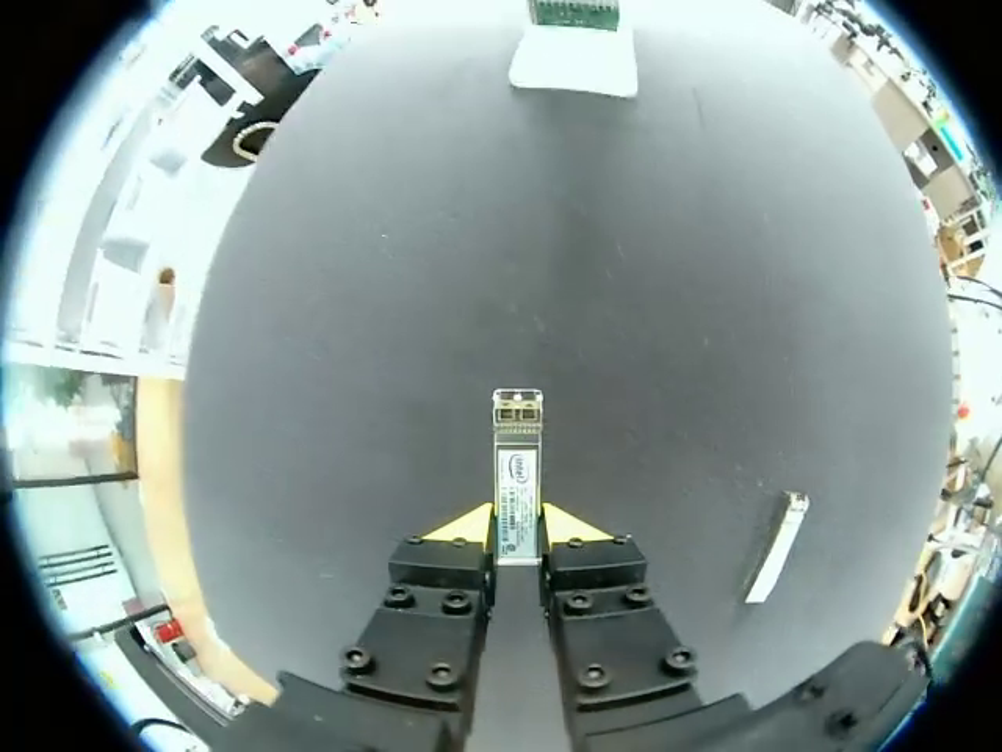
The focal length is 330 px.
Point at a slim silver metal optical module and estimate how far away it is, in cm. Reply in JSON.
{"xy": [517, 406], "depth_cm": 9.8}
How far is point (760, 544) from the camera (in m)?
0.11
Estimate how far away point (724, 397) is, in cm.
12.1
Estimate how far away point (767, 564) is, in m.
0.11
